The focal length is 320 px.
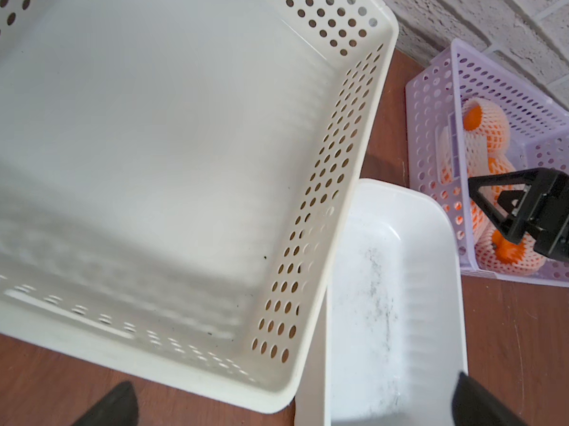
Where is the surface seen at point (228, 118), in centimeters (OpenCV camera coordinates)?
(-5.2, -8.3, 30.1)

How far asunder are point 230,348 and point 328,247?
0.357ft

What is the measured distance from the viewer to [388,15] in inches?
12.06

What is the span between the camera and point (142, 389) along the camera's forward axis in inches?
9.28

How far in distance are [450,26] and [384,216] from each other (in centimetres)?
28.9

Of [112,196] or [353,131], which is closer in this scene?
[112,196]

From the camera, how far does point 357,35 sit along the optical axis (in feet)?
1.09

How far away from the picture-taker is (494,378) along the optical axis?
1.358ft

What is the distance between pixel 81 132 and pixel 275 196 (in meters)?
0.16

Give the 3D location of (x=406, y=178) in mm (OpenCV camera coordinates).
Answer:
(157, -42, 406)

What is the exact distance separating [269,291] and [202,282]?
5.5cm

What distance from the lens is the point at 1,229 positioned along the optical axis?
213mm

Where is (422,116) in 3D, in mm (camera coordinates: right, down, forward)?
(172, -113, 391)

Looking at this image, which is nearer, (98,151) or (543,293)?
(98,151)

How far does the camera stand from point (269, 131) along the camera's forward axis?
318 mm

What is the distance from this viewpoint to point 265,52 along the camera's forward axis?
331 mm

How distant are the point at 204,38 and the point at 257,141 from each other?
0.333 ft

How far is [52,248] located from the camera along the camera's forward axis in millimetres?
223

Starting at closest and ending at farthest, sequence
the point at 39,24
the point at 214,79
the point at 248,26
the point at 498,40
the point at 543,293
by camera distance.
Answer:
the point at 39,24
the point at 214,79
the point at 248,26
the point at 498,40
the point at 543,293

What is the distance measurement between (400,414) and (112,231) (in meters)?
0.32

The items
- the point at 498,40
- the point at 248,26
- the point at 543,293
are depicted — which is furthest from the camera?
the point at 543,293

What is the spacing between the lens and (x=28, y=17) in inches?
9.28

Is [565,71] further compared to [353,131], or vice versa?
[565,71]
